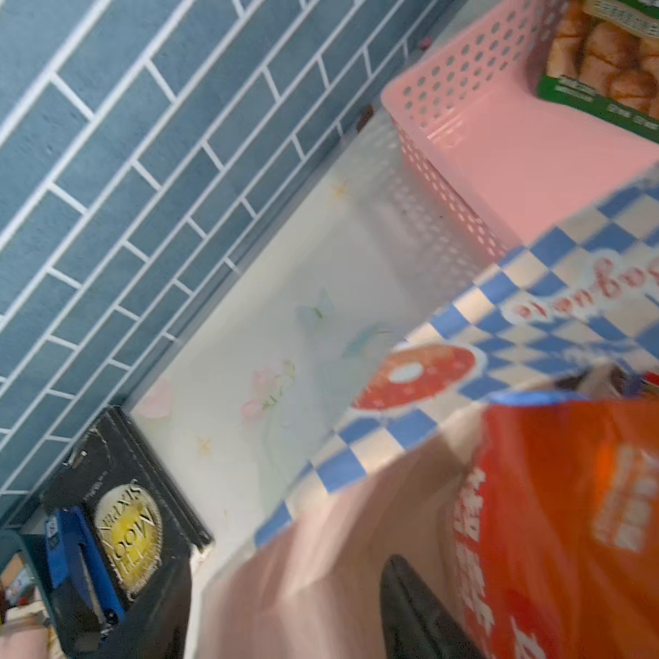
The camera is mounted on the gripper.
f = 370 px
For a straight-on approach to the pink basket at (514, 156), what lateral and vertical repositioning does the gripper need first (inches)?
Right 9.2 inches, up 3.4 inches

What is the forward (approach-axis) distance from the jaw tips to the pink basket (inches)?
14.0 inches

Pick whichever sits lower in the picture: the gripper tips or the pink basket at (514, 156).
The gripper tips

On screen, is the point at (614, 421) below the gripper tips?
No

